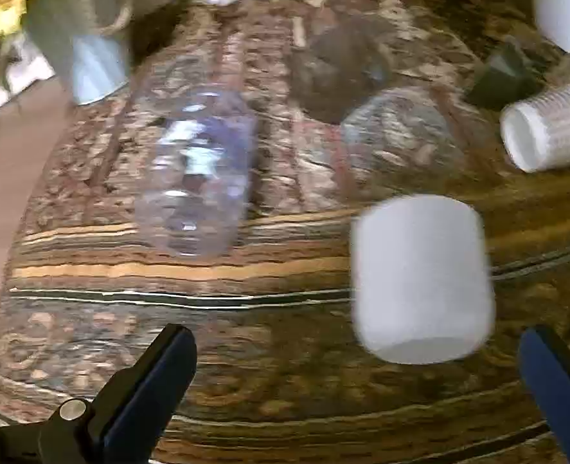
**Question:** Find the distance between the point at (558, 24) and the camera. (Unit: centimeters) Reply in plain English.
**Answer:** Seen from the camera, the point at (558, 24) lies at a depth of 34.1 centimeters.

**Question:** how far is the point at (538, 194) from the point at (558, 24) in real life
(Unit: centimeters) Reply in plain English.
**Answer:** The distance from the point at (558, 24) to the point at (538, 194) is 28.1 centimeters.

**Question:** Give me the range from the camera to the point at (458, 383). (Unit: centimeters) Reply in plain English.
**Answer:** Measured from the camera, the point at (458, 383) is 18.3 centimeters away.

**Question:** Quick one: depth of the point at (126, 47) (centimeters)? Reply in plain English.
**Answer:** The z-distance from the camera to the point at (126, 47) is 44.0 centimeters.

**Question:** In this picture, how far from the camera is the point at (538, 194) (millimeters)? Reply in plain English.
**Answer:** Seen from the camera, the point at (538, 194) lies at a depth of 244 millimeters.

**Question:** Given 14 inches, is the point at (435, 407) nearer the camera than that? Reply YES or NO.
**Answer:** YES

